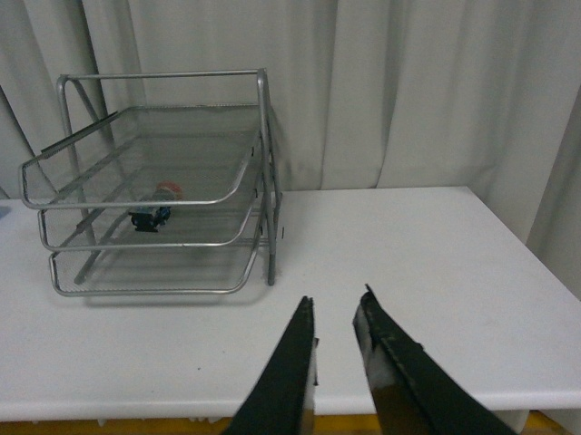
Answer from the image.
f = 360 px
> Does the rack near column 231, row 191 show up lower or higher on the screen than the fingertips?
The rack near column 231, row 191 is higher in the photo.
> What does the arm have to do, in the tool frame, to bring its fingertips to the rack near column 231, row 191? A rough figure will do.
Shift 3 in left, 4 in down and 11 in forward.
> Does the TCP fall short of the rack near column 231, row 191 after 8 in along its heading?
yes
